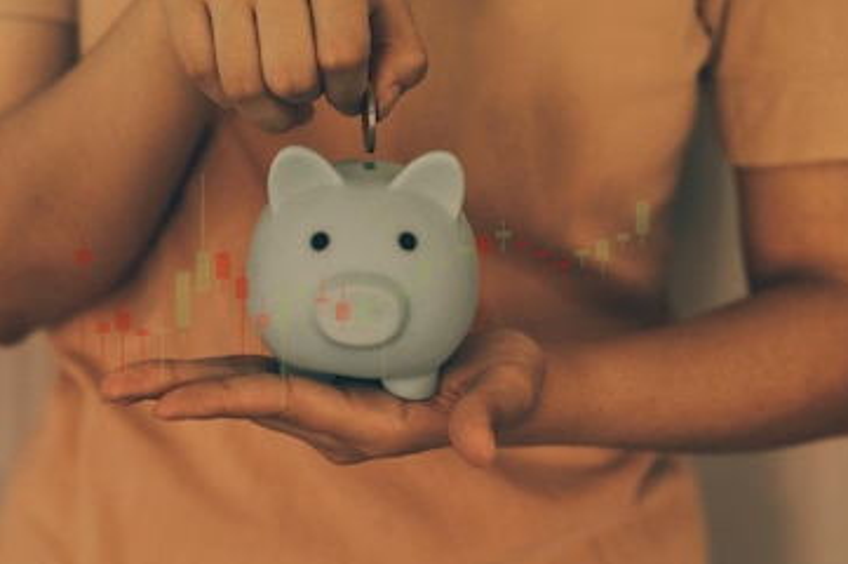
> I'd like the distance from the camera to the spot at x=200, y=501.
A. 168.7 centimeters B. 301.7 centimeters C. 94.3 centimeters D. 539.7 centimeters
C. 94.3 centimeters
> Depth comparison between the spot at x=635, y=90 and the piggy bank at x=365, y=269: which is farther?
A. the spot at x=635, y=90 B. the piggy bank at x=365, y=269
A. the spot at x=635, y=90
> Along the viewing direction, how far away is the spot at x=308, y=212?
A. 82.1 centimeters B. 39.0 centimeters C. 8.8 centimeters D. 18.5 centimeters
A. 82.1 centimeters
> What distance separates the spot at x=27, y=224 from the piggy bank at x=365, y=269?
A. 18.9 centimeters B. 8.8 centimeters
A. 18.9 centimeters
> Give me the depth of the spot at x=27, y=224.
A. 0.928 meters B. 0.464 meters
A. 0.928 meters
